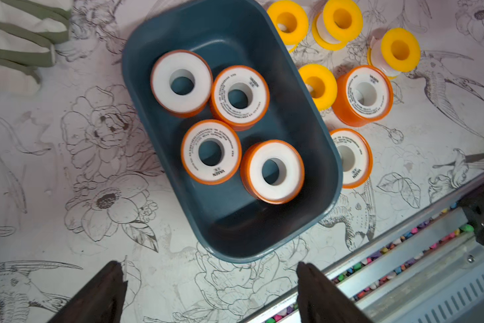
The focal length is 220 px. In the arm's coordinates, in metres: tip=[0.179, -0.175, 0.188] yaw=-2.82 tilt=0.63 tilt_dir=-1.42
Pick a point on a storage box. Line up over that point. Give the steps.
Storage box: at (214, 12)
Going straight down, the gripper lands at: (197, 225)
Offset right in the picture: about 0.020 m
Offset up in the picture: about 0.219 m
Picture right, in the arm's axes = (cos(yaw), sin(yaw)) = (cos(-2.82), sin(-2.82)) = (-0.949, -0.316)
Picture up, in the arm's axes = (-sin(yaw), cos(yaw)) = (0.316, -0.949)
Move = offset right * picture right + offset up * picture up = 0.020 * (-0.949, -0.316) + 0.219 * (0.316, -0.949) = (0.050, -0.214) m
Target = tip + move = (0.179, -0.175) + (0.050, -0.214) = (0.229, -0.389) m
Length of the move = sqrt(0.050^2 + (-0.214)^2) = 0.220 m
Lined up before the move (within 0.02 m)? 0.220 >= 0.02, so no
